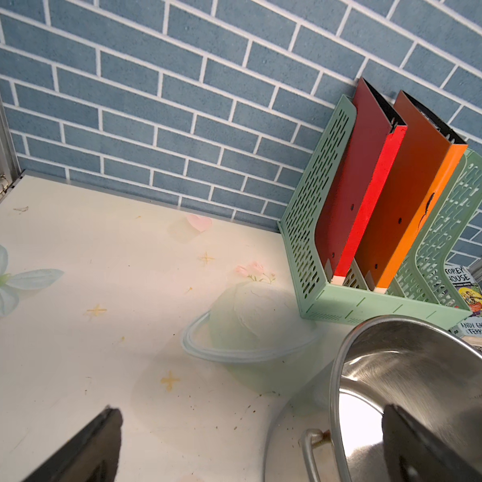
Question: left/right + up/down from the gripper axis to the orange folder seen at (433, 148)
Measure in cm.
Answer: 22.4 to the right, 5.2 up

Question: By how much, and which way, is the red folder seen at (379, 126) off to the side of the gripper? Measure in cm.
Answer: 15.3 to the right

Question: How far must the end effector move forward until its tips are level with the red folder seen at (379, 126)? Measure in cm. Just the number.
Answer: 29.1

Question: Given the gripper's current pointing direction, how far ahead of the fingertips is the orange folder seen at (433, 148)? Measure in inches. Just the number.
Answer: 11.5

